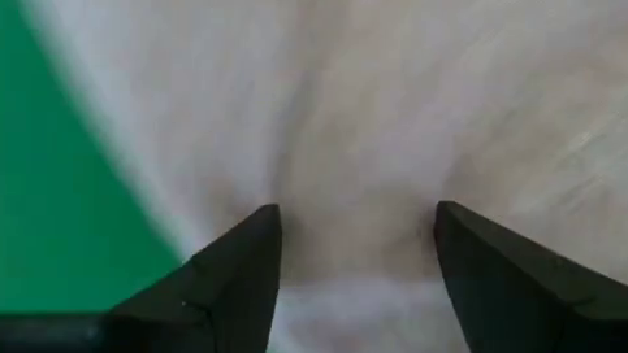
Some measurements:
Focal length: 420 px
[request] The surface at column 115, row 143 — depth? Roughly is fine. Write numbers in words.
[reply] thirteen centimetres
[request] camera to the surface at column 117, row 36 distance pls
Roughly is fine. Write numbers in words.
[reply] thirteen centimetres
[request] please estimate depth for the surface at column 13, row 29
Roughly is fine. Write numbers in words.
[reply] thirteen centimetres
